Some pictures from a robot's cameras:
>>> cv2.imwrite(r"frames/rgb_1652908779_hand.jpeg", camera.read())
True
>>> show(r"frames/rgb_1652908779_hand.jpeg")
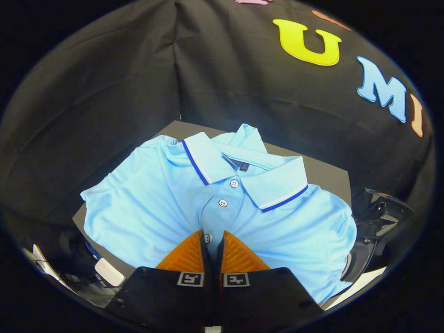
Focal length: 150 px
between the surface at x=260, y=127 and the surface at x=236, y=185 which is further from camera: surface at x=260, y=127
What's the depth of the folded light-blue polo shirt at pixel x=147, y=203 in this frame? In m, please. 0.183
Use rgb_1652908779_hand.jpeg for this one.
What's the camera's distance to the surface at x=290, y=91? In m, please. 0.550
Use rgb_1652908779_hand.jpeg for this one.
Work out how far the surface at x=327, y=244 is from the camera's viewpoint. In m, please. 0.133
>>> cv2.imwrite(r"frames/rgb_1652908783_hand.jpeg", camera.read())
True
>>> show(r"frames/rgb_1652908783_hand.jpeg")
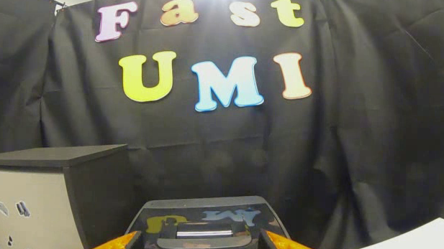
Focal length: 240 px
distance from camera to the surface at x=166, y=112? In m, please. 1.174
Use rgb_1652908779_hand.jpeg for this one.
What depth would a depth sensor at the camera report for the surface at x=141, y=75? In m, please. 0.475
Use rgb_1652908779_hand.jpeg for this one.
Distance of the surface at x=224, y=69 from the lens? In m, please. 0.560
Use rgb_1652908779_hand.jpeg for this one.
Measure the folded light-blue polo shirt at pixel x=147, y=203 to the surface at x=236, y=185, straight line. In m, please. 0.125
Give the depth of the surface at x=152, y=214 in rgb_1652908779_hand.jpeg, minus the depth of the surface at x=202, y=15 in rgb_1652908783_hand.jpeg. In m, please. -1.100
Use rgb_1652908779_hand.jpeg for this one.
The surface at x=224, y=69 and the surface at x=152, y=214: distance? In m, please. 0.704
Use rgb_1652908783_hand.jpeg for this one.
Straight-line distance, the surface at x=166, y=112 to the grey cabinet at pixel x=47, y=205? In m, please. 0.859
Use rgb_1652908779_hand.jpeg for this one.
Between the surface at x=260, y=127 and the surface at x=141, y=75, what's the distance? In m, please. 0.652
